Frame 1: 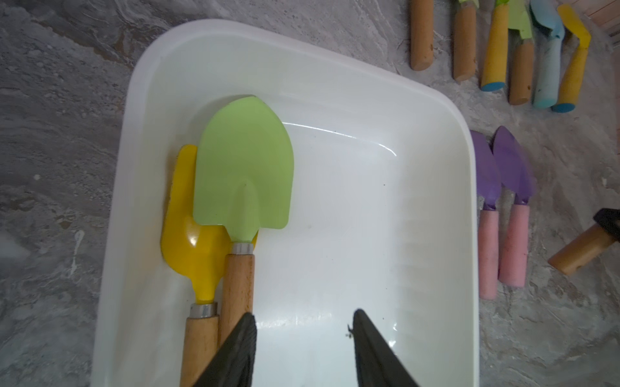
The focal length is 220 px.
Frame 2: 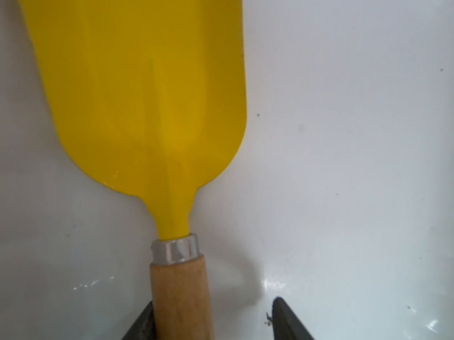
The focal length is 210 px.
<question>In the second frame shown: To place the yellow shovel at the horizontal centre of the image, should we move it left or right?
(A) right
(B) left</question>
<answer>A</answer>
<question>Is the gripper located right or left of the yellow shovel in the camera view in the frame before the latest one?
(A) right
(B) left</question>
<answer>A</answer>
